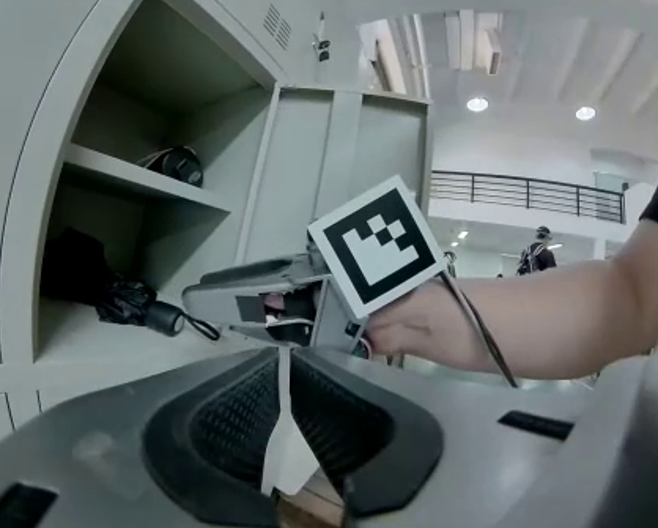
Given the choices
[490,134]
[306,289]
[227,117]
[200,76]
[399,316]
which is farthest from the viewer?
[490,134]

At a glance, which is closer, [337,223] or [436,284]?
[337,223]

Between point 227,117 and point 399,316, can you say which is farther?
point 227,117

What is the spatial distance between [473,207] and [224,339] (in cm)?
700.7

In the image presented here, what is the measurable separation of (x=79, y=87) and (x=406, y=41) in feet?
17.618

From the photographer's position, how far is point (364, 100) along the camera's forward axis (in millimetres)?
322

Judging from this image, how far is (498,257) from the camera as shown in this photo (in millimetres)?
5847

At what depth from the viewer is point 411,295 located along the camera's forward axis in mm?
182

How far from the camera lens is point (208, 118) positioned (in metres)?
0.399

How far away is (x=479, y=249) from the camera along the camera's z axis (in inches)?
235.56

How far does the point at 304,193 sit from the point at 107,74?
48.4 cm

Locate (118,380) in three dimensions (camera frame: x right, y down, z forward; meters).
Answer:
(-0.215, 0.136, 0.184)

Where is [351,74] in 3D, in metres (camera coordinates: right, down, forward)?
(0.090, -0.537, 0.568)

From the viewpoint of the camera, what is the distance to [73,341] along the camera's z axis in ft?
0.528

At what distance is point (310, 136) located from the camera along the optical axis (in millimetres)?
327

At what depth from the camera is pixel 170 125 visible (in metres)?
0.454

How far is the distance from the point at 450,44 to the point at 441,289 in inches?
231.14

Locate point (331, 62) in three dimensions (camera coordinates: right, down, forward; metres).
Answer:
(0.028, -0.477, 0.456)

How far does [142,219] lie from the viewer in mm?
480

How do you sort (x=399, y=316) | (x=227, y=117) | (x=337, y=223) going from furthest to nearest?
(x=227, y=117) > (x=399, y=316) > (x=337, y=223)

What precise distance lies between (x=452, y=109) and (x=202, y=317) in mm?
7601

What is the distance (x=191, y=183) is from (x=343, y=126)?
277 mm

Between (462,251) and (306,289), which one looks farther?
(462,251)
